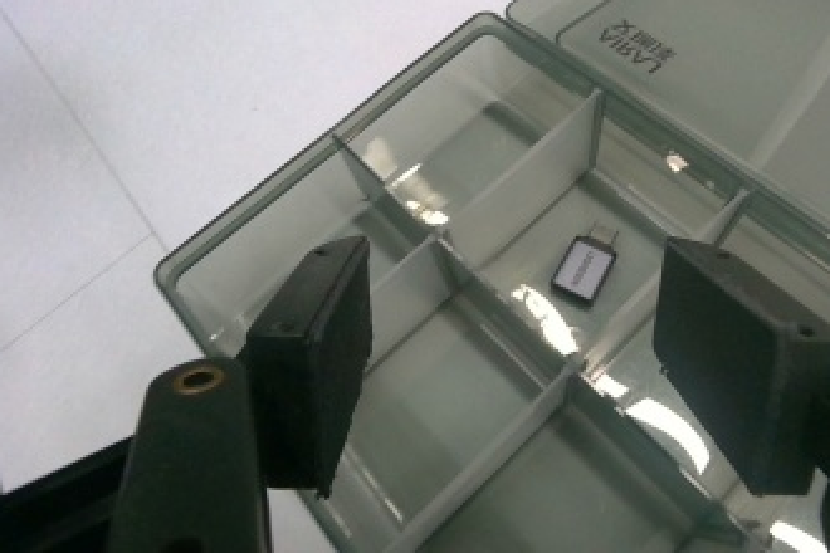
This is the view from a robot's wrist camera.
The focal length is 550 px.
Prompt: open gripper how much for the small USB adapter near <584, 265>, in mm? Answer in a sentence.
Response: From the image, the width of the small USB adapter near <584, 265> is estimated at 14 millimetres.

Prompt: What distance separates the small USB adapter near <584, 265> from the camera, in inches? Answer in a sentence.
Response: Seen from the camera, the small USB adapter near <584, 265> lies at a depth of 6.7 inches.

